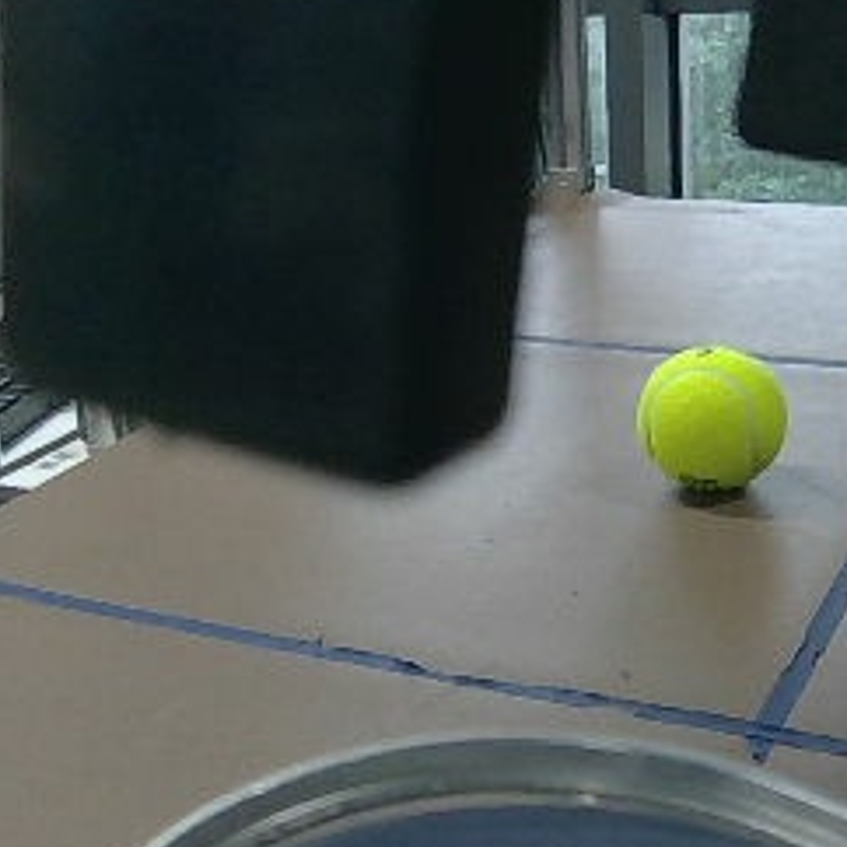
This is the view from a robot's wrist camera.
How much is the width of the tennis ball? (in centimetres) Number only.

6.6

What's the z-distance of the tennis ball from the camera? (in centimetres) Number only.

72.8

